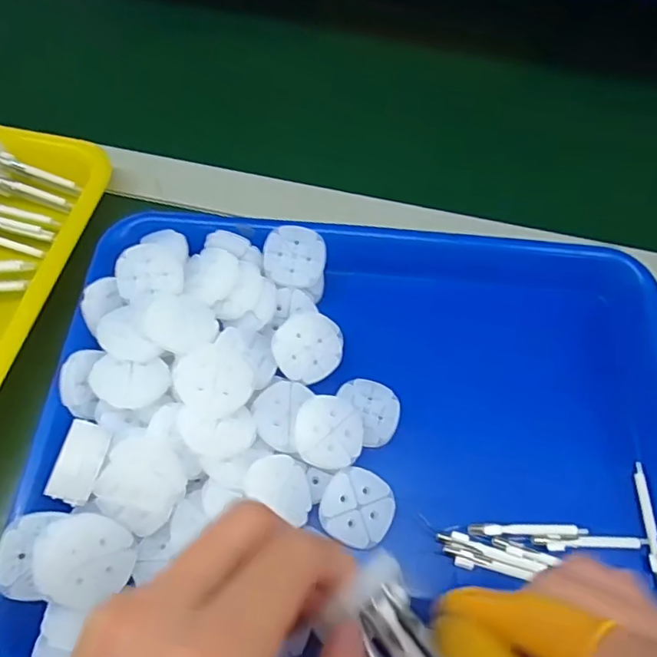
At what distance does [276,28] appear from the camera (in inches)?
29.07

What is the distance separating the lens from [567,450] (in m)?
0.31

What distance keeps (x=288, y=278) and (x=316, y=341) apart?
0.146 feet

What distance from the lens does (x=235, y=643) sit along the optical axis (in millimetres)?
139

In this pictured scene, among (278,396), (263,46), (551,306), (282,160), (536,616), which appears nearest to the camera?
(536,616)

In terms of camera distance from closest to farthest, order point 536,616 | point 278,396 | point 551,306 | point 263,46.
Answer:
point 536,616 → point 278,396 → point 551,306 → point 263,46

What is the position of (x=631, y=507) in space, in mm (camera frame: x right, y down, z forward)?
(157, 93, 285)

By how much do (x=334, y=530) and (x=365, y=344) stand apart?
4.63 inches

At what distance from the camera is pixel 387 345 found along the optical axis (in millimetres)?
339

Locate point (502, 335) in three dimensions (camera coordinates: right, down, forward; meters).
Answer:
(0.107, 0.004, 0.337)

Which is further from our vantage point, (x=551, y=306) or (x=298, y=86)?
(x=298, y=86)

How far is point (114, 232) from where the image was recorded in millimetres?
319

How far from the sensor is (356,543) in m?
0.26

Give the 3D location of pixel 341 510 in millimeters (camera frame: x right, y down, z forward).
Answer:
(6, 87, 263)

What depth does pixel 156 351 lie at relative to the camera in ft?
0.92

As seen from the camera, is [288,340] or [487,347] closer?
[288,340]

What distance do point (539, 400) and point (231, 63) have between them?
25.94 inches

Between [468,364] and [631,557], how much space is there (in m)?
0.13

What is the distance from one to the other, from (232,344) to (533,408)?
0.18 m

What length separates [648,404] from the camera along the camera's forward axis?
0.961 feet

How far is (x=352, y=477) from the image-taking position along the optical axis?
269 mm

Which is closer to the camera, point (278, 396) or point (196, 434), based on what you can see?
point (196, 434)

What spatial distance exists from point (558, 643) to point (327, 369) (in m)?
0.17
